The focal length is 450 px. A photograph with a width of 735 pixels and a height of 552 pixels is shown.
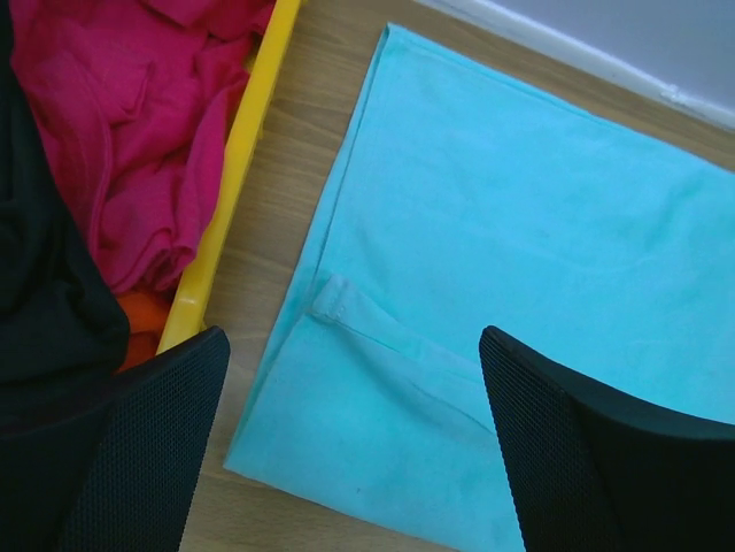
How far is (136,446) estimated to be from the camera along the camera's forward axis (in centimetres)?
9.2

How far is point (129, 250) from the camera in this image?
0.175m

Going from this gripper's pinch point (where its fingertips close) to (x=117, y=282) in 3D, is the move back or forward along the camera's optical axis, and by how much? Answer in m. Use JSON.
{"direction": "forward", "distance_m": 0.028}

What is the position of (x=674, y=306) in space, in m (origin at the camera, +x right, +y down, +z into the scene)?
(0.228, 0.019, 0.333)

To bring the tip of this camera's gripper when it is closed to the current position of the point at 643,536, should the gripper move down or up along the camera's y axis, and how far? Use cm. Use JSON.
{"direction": "down", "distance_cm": 1.8}

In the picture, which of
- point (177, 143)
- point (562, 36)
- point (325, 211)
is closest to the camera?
point (177, 143)

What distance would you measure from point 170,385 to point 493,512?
0.214m

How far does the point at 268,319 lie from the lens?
0.840 feet

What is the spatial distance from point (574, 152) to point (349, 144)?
7.30 inches

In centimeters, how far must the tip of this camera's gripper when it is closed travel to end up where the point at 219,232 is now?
9.0

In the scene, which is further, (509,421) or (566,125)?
(566,125)

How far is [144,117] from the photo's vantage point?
0.701 ft

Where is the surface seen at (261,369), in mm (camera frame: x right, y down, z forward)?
(-60, 48, 247)

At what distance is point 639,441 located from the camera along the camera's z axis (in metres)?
0.062

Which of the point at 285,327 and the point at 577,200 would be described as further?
the point at 577,200

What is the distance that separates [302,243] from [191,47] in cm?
12.6

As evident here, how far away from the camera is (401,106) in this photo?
12.95 inches

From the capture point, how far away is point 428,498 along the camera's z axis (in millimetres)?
246

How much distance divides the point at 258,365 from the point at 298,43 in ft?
0.760

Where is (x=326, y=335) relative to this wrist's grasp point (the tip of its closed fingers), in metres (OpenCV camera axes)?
(-0.019, 0.012, 0.112)

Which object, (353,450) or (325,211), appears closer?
(353,450)

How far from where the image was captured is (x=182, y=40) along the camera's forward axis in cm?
24.7

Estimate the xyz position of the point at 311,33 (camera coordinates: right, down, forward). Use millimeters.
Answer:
(-43, -182, 330)

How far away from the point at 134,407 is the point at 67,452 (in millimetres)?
20

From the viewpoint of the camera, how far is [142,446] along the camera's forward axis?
0.095 metres

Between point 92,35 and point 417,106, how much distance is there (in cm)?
20.6

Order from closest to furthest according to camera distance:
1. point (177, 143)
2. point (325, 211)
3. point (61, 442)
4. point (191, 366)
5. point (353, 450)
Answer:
point (61, 442), point (191, 366), point (177, 143), point (353, 450), point (325, 211)
